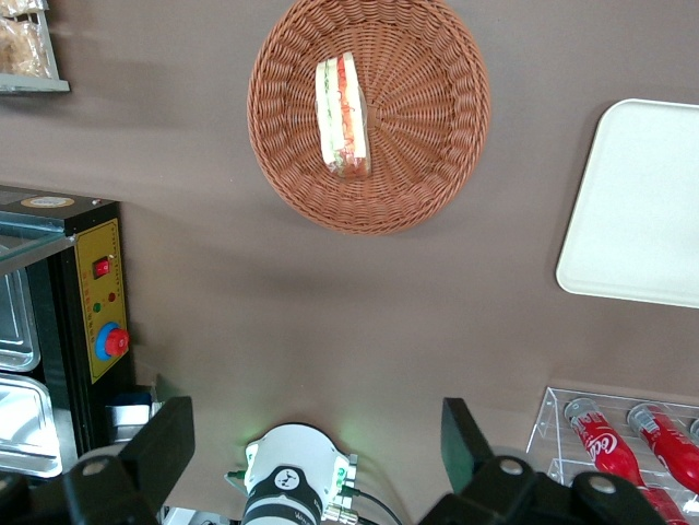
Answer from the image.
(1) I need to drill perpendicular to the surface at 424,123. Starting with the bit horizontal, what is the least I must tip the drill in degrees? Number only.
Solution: 88
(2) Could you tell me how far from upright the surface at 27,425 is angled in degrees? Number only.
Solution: 89
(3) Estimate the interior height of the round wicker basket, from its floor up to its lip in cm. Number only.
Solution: 4.8
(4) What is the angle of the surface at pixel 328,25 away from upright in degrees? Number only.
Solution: 43
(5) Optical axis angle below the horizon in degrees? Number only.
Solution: 69
